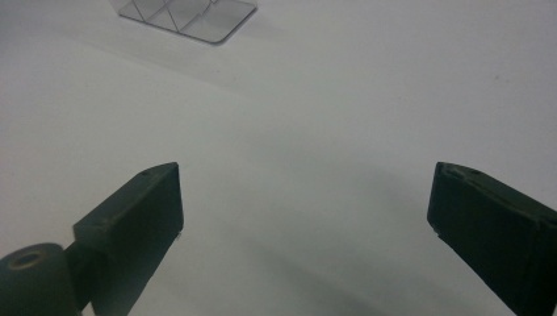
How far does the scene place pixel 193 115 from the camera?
7.30 inches

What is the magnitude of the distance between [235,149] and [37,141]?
0.14 m

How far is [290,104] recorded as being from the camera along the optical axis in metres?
0.18

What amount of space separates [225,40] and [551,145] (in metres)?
0.22

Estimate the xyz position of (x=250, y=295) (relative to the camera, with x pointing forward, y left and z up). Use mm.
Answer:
(123, 12, -60)

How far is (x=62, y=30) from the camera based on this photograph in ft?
0.87

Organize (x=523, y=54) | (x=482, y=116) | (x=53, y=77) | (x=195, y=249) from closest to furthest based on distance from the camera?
(x=195, y=249) → (x=482, y=116) → (x=523, y=54) → (x=53, y=77)

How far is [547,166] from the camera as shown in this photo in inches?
5.43

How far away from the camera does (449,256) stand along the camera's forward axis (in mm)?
122

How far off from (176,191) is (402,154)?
0.12 meters

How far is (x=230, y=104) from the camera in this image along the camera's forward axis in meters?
0.19

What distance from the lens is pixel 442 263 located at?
120 mm

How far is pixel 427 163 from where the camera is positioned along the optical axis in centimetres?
14.7

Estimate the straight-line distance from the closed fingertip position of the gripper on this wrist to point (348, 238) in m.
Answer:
0.04

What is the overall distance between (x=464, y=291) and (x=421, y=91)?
4.40 inches

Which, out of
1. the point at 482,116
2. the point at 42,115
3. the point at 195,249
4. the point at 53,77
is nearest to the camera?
the point at 195,249

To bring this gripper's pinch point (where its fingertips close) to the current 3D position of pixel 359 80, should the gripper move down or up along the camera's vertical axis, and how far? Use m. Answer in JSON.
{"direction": "up", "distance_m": 0.056}

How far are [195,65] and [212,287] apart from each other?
0.16 m

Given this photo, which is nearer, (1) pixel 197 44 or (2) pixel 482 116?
(2) pixel 482 116

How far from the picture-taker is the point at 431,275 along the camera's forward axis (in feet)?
0.39

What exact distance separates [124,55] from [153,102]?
0.07 m

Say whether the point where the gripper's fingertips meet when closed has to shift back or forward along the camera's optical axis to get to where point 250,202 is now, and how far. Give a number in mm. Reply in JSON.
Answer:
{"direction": "forward", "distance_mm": 35}

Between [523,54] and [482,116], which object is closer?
[482,116]

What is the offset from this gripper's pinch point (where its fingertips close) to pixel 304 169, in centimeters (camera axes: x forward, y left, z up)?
(4.1, -0.5, 0.0)

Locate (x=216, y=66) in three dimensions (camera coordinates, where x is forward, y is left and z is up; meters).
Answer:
(0.210, 0.045, 0.067)

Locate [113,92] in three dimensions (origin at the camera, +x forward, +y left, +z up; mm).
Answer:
(208, 120, 47)
